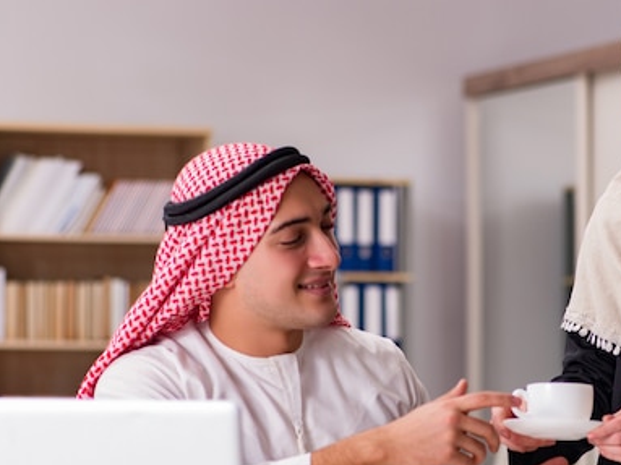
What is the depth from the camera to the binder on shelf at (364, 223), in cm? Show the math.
Edge pixels: (367, 187), (364, 270)
True size across the line of sight: about 31.6 cm
Size in the image = sqrt((367 - 364)^2 + (270 - 187)^2) = 83 px
Focal length: about 1590 px
Depth = focal length * true size / size in the image = 1590 * 31.6 / 83 = 605.3 cm
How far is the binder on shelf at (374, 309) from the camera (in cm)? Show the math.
Edge pixels: (372, 284), (372, 333)
True size across the line of sight: about 19.0 cm
Size in the image = 333 - 284 = 49 px
Depth = focal length * true size / size in the image = 1590 * 19.0 / 49 = 616.5 cm
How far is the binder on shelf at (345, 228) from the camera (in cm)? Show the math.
Edge pixels: (346, 186), (345, 270)
True size across the line of sight: about 31.9 cm
Size in the image = sqrt((346 - 345)^2 + (270 - 186)^2) = 84 px
Depth = focal length * true size / size in the image = 1590 * 31.9 / 84 = 603.8 cm
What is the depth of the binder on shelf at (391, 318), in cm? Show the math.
Edge pixels: (393, 284), (393, 340)
True size across the line of sight: about 21.5 cm
Size in the image = 340 - 284 = 56 px
Depth = focal length * true size / size in the image = 1590 * 21.5 / 56 = 610.4 cm
